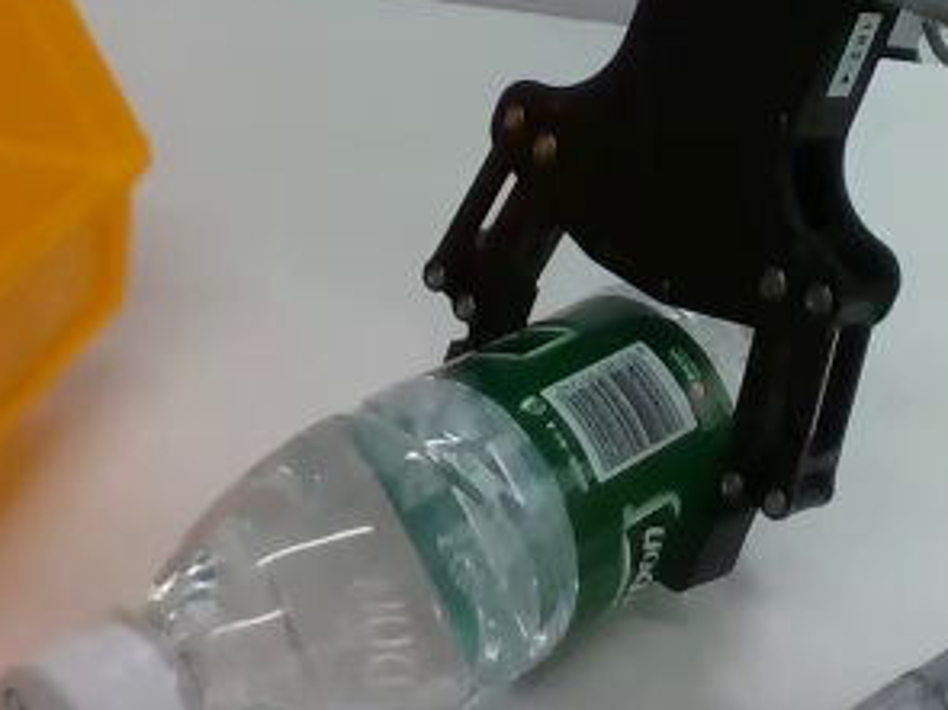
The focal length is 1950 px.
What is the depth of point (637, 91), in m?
0.373
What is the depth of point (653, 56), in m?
0.370
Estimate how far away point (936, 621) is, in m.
0.424
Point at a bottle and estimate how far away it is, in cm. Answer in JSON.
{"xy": [403, 557], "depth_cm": 32.8}
